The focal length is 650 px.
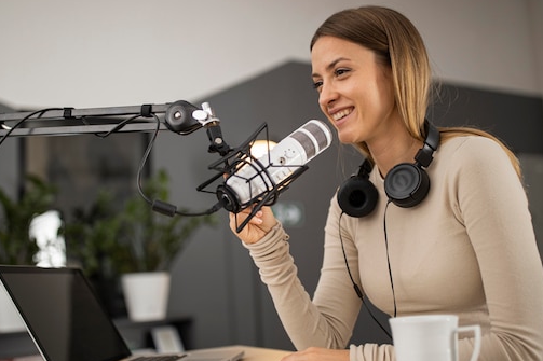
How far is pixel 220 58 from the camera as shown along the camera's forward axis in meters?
4.31

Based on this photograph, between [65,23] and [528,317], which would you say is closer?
[528,317]

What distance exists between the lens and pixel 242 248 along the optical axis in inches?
121

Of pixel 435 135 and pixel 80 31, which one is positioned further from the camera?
pixel 80 31

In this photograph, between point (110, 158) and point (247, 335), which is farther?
point (110, 158)

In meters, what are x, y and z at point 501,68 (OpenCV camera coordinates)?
(1.87, -0.91, 5.35)

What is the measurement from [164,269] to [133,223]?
296 mm

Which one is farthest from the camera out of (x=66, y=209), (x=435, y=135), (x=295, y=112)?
(x=66, y=209)

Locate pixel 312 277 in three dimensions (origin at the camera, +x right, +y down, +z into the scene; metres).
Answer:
(0.18, 0.43, 2.83)

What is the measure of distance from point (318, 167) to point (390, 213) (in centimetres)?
160

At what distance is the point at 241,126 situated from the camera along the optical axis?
10.4 feet

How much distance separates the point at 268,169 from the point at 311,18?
3.91 m

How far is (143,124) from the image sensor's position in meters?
1.07

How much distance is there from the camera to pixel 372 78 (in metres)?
1.35

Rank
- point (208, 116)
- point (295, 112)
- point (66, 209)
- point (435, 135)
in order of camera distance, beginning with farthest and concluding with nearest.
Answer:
point (66, 209), point (295, 112), point (435, 135), point (208, 116)

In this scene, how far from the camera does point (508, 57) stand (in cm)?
538

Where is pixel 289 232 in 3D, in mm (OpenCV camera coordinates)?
(82, 231, 2884)

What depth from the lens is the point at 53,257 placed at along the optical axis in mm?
2819

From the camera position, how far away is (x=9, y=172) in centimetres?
303

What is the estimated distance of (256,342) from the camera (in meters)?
2.95

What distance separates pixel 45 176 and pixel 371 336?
1.95 metres

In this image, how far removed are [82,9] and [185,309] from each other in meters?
1.96

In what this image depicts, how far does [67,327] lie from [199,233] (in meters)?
2.30
